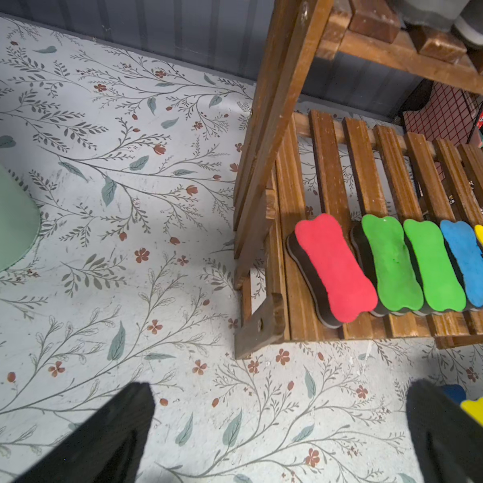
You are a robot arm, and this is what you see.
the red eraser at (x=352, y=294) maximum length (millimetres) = 66
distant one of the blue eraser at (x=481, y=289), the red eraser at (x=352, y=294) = blue eraser
